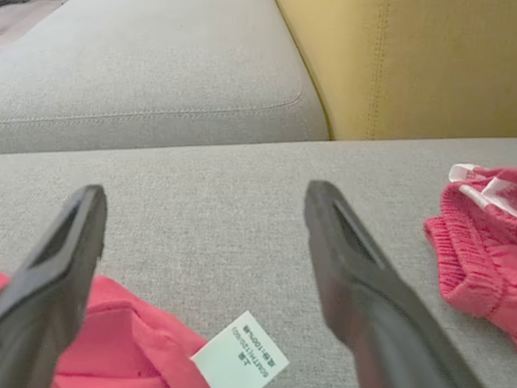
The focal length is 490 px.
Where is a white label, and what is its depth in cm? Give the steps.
Position in the image: (239, 361)
Edges: (210, 386), (270, 337)
Size in pixels = √((270 − 210)² + (386 − 337)²) = 77 px
Real size ≈ 3.0 cm
Depth = focal length × real size ÷ size in pixels = 490 × 3.0 ÷ 77 = 19.1 cm
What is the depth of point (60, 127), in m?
0.643
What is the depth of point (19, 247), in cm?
32.3
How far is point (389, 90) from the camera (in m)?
0.558
